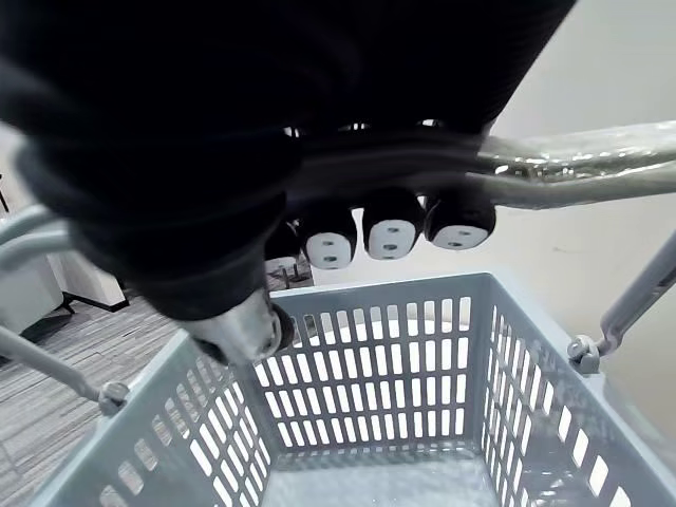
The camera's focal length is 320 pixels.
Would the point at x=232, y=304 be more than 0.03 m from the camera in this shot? Yes.
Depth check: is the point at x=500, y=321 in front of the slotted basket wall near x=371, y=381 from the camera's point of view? Yes.
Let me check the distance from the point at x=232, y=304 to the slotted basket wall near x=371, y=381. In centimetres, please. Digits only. 26.9
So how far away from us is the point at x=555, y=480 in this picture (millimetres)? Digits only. 158
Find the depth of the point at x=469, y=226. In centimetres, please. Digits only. 8.7
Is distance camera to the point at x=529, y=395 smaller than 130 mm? No.
